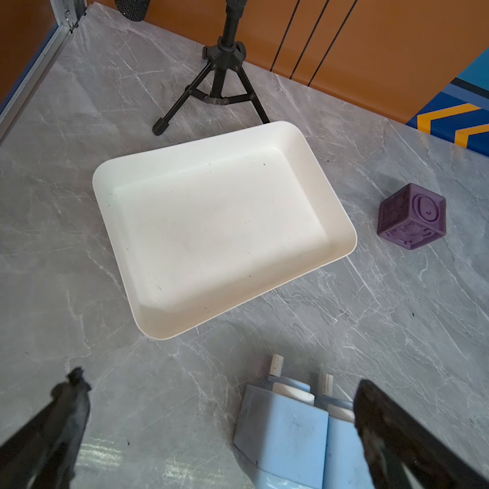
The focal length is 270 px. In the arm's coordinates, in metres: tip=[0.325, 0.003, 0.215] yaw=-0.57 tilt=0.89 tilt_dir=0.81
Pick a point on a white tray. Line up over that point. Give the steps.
White tray: at (225, 218)
Going straight down, the gripper lands at: (179, 375)
Offset right in the image ≈ 0.047 m
Offset up in the image ≈ 0.169 m
Image right, in the arm's axes = (cos(yaw), sin(yaw)) = (cos(-0.57), sin(-0.57)) = (0.842, -0.540)
Image up, in the arm's axes = (-sin(yaw), cos(yaw)) = (0.540, 0.842)
Move = offset right × image right + offset up × image up = 0.047 × (0.842, -0.540) + 0.169 × (0.540, 0.842) = (0.131, 0.117) m
Target = tip + move = (0.325, 0.003) + (0.131, 0.117) = (0.456, 0.120) m
Distance to move = √(0.131² + 0.117²) = 0.176 m
Lined up before moving (within 0.02 m)? 0.176 ≥ 0.02, so no
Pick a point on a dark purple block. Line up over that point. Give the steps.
Dark purple block: at (410, 225)
Going straight down, the gripper lands at: (179, 375)
Offset right in the image ≈ 0.283 m
Offset up in the image ≈ 0.165 m
Image right, in the arm's axes = (cos(yaw), sin(yaw)) = (cos(-0.57), sin(-0.57)) = (0.842, -0.540)
Image up, in the arm's axes = (-sin(yaw), cos(yaw)) = (0.540, 0.842)
Move = offset right × image right + offset up × image up = 0.283 × (0.842, -0.540) + 0.165 × (0.540, 0.842) = (0.327, -0.014) m
Target = tip + move = (0.325, 0.003) + (0.327, -0.014) = (0.652, -0.011) m
Distance to move = √(0.327² + (-0.014)²) = 0.327 m
Lined up before moving (within 0.02 m)? 0.327 ≥ 0.02, so no
